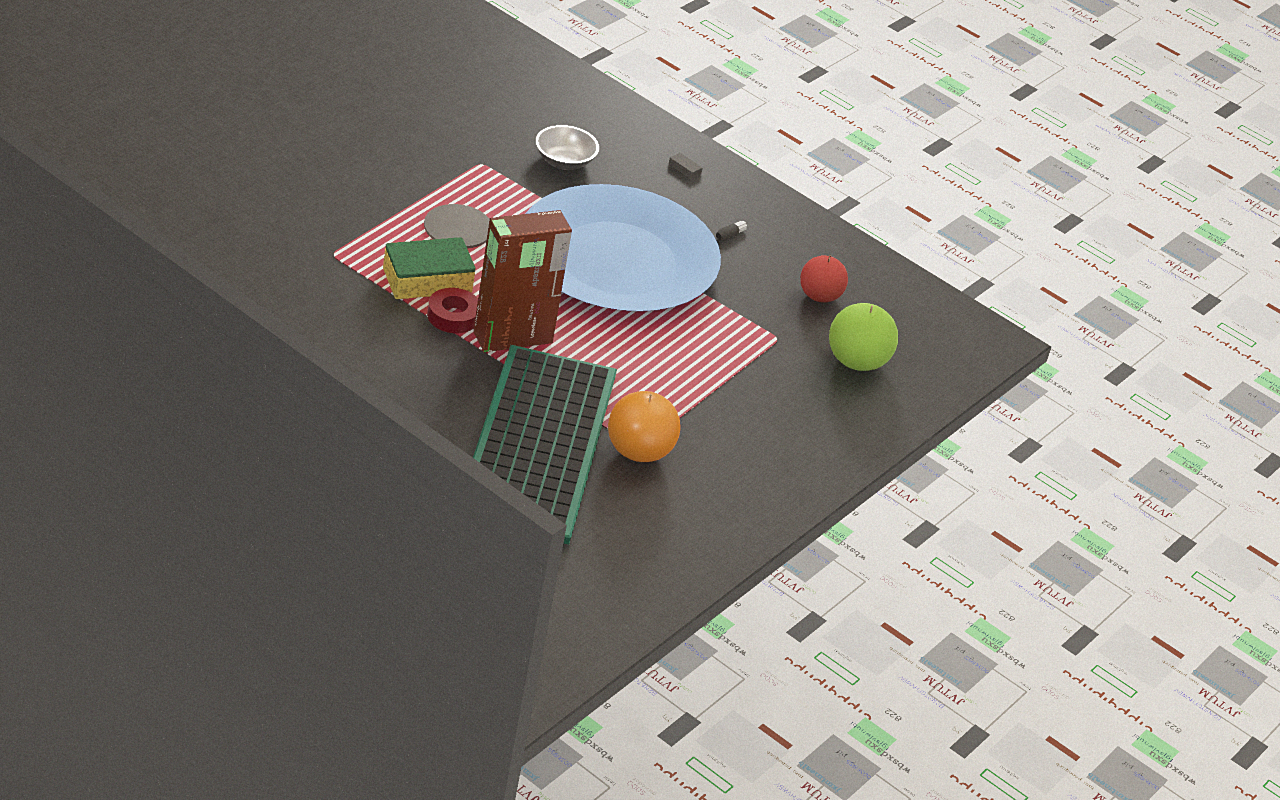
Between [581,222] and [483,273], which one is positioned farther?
[581,222]

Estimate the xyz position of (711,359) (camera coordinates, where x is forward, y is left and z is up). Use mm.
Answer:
(3041, -87, 49)

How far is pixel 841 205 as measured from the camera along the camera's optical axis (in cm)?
474.8

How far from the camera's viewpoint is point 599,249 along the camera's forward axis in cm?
316.5

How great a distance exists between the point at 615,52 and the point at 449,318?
2.126m

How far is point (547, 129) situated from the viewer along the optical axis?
130.25 inches

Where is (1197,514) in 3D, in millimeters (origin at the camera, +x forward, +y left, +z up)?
(4231, -938, -193)

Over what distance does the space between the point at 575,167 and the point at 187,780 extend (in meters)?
0.930

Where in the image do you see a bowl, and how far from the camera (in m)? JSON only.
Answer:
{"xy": [566, 147], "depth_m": 3.322}

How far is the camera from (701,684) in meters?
3.760

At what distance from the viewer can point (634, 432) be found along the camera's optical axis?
283.2cm

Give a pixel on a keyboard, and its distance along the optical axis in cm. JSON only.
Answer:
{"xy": [546, 428], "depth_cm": 287.5}

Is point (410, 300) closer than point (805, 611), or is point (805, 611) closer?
point (410, 300)

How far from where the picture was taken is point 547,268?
9.620 ft

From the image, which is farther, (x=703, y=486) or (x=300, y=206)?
(x=300, y=206)

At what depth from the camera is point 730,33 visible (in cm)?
514.6

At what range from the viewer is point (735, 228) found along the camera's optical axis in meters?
3.232

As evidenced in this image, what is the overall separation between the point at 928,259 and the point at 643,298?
1.657 m

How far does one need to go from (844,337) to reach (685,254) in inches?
10.43
